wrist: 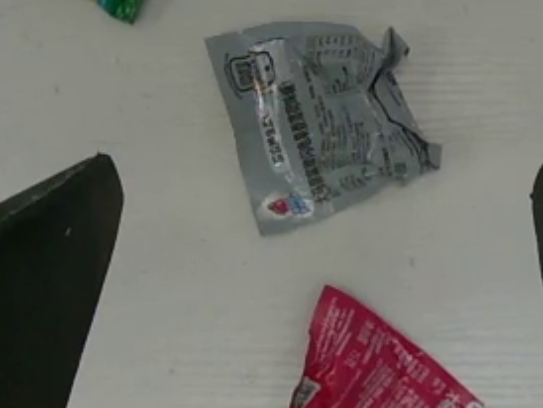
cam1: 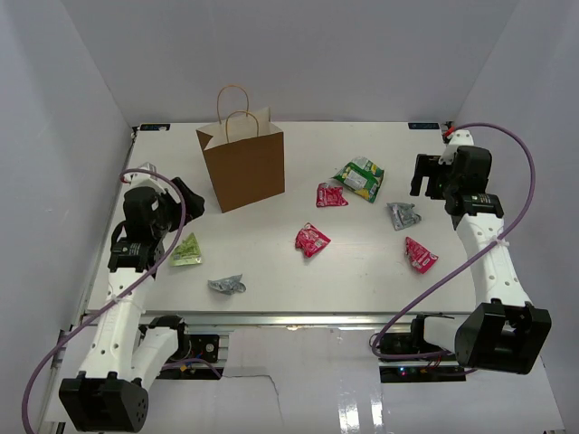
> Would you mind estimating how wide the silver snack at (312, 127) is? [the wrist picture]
76 millimeters
